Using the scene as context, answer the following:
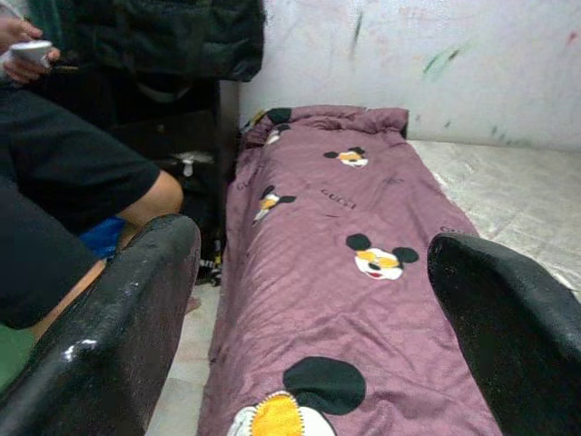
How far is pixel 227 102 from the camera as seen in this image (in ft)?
3.694

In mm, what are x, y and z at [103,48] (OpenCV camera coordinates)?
(-455, -407, 893)

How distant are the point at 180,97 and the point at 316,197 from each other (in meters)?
0.433

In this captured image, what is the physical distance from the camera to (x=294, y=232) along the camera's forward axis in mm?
793

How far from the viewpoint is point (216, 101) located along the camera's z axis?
1.012 m

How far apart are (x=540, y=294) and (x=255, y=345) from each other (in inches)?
21.08

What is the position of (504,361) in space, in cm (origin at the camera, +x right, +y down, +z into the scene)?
(4.0, 2.8, 7.0)

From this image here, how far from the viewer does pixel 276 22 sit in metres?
1.255

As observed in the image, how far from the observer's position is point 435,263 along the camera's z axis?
0.328ft

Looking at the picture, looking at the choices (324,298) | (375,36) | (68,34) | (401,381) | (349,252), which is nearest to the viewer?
(401,381)

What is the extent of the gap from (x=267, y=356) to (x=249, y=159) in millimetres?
883

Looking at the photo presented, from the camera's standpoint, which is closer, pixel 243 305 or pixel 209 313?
pixel 243 305

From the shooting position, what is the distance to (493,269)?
0.241 feet

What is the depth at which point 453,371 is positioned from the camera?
1.698ft

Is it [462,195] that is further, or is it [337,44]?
[337,44]

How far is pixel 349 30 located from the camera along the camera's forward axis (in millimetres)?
1269

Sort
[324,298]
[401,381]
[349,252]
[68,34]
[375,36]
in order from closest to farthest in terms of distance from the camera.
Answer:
[401,381]
[324,298]
[349,252]
[68,34]
[375,36]

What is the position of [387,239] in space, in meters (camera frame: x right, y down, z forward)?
(0.202, 0.047, 0.792)

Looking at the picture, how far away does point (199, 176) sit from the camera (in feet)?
3.733

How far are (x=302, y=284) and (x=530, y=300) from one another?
0.600 m

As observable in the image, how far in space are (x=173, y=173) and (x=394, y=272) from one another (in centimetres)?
72.9

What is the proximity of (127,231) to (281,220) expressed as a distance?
0.365 m

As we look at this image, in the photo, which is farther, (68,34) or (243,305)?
(68,34)
